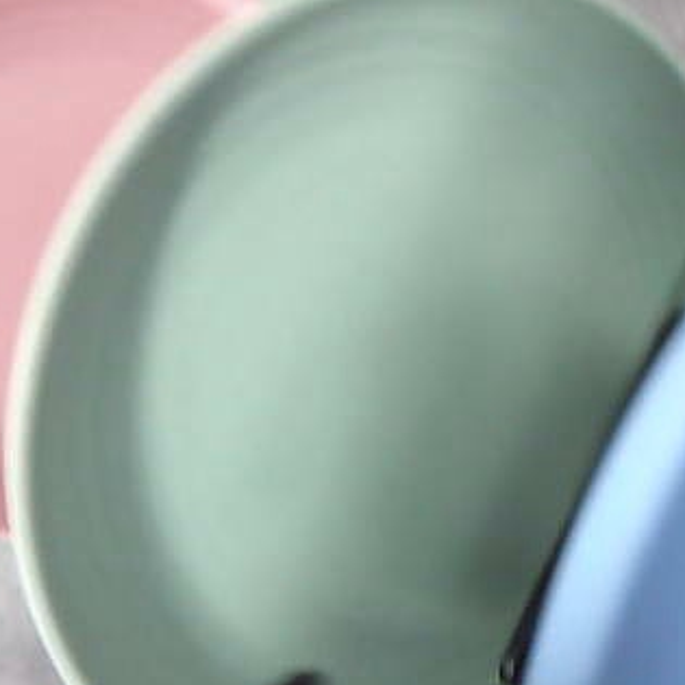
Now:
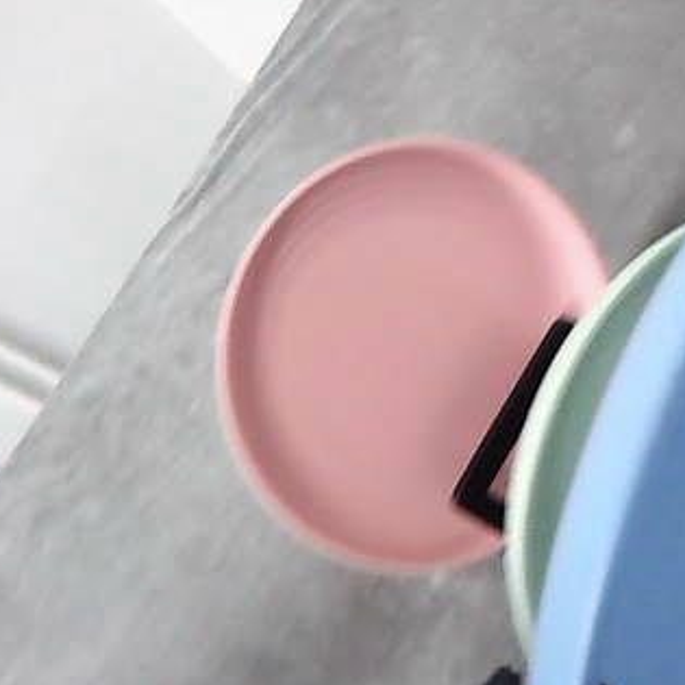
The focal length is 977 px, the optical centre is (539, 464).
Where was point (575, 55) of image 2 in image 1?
out of view
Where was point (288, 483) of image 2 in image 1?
out of view
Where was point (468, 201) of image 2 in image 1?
[154, 43]
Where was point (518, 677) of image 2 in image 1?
on the gripper
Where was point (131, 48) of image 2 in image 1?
out of view
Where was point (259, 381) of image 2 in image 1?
out of view
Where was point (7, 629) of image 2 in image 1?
out of view
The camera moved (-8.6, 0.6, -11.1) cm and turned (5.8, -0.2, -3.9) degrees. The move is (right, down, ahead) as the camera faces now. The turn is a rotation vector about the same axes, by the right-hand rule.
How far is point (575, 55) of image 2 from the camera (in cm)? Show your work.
Same point in image 1: out of view, so can't triangulate
Depth by eye: about 65.4 cm
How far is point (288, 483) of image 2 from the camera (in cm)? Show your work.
Same point in image 1: out of view, so can't triangulate
Depth by eye: about 43.8 cm
